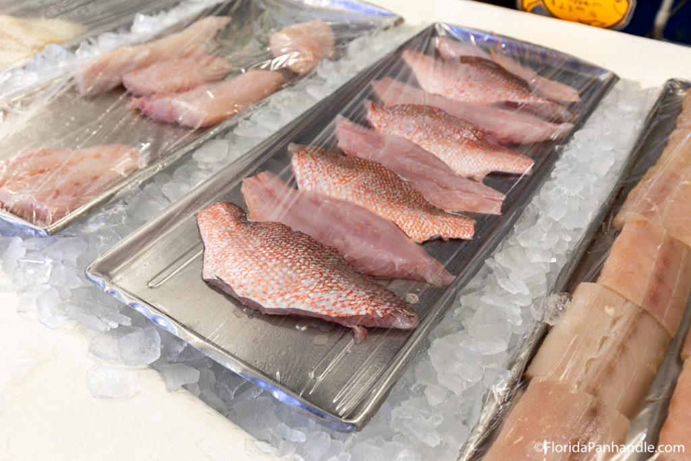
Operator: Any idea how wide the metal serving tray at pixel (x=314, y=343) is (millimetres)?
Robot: approximately 304 millimetres
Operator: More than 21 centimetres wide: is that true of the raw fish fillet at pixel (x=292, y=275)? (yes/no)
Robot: no
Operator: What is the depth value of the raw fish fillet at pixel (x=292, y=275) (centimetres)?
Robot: approximately 77.2 centimetres
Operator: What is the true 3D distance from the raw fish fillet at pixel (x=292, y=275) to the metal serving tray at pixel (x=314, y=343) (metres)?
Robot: approximately 0.078 metres
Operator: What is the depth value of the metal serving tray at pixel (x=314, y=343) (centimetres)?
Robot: approximately 75.1 centimetres
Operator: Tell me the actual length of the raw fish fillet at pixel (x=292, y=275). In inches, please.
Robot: approximately 10.2 inches
